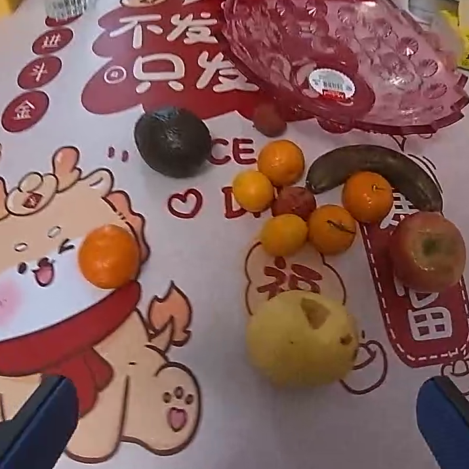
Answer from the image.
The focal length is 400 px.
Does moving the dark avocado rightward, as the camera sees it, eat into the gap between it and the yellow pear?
Yes
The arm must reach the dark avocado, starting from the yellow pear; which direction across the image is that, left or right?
Left
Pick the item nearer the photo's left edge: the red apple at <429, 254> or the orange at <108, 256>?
The orange
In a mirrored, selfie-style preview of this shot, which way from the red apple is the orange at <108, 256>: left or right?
Right
